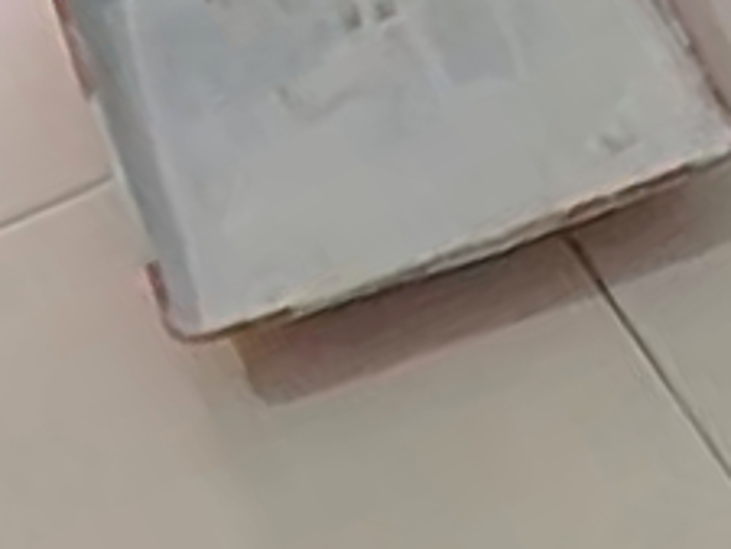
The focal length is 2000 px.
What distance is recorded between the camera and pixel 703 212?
91.4 cm

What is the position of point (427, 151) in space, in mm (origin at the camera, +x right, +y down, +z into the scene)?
(30, -60, 974)

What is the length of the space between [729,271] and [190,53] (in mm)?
299

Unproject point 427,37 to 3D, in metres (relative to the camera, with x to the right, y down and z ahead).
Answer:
(0.030, -0.119, 1.003)

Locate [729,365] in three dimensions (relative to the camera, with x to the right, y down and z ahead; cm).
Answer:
(16.8, 4.3, 92.2)

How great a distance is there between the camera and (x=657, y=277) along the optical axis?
37.47 inches

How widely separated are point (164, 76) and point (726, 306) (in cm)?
31.4

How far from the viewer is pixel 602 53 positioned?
3.139ft

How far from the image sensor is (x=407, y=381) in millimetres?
924

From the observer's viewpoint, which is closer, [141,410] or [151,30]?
[141,410]

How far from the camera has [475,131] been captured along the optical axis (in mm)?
970

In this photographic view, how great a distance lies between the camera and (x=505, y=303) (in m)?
0.92

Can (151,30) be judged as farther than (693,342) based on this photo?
Yes

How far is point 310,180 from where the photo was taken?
3.248ft

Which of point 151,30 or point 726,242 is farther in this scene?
point 151,30

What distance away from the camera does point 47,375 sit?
0.94 metres

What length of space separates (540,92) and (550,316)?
11.5 centimetres

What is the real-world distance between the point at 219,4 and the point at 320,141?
0.346ft

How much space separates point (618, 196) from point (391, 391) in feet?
0.45

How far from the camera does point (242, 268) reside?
940mm

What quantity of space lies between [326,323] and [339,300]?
29 millimetres
